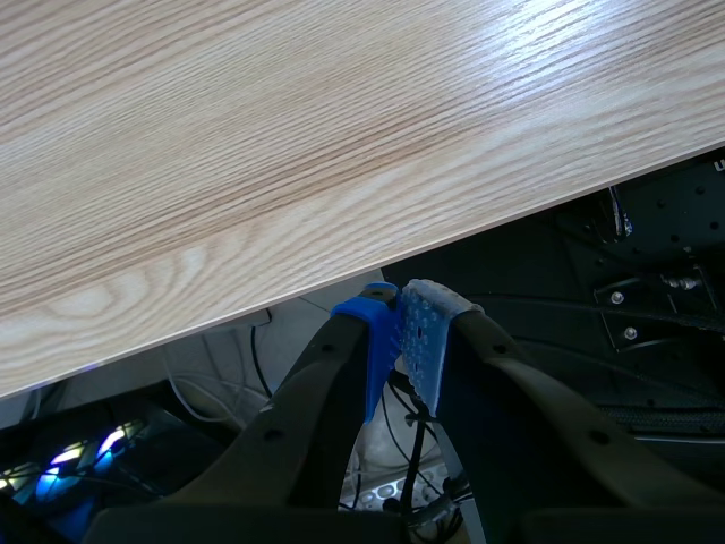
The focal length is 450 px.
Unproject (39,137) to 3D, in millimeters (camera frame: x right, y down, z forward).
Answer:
(-159, -70, 215)

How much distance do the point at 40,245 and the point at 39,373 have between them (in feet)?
0.201

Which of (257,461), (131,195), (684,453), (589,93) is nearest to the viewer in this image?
(257,461)

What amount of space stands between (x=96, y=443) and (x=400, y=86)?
84.0 cm

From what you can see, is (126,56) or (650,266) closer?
(126,56)

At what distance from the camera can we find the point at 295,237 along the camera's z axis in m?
0.187

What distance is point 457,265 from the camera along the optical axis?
38.4 centimetres

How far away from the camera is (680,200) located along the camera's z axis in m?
0.347

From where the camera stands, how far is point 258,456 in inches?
2.52

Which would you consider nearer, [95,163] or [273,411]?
[273,411]

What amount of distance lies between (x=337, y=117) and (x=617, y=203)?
25.2 centimetres

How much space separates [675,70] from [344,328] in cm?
15.8

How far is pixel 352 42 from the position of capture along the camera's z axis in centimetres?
18.5

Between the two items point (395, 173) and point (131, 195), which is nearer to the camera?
point (395, 173)

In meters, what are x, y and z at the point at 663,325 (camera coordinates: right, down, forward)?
(0.230, 0.034, 0.340)

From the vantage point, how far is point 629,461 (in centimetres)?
6.1

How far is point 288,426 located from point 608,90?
0.169 meters

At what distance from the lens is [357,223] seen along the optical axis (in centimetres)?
18.2

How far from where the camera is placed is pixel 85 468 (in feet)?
2.442

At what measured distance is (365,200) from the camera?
182 millimetres

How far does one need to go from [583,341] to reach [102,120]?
0.363 meters

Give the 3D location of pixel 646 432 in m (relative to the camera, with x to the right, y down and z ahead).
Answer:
(0.194, 0.105, 0.305)

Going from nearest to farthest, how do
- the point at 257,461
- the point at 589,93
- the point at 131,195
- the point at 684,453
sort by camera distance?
1. the point at 257,461
2. the point at 589,93
3. the point at 131,195
4. the point at 684,453
